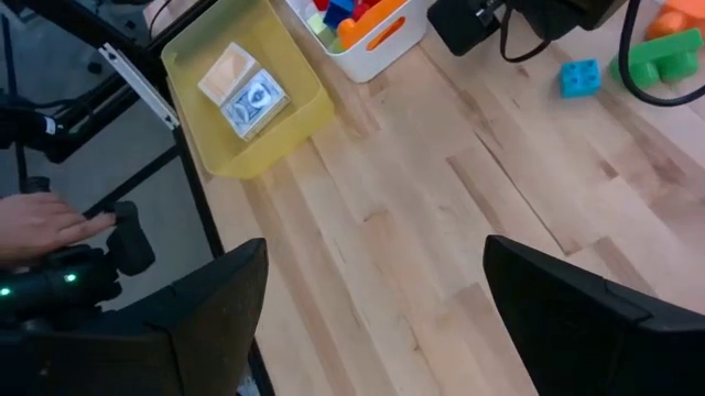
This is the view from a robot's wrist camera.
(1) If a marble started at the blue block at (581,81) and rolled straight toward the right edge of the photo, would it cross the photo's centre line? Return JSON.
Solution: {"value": "no"}
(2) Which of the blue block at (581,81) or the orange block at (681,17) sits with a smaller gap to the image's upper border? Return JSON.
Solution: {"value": "the orange block"}
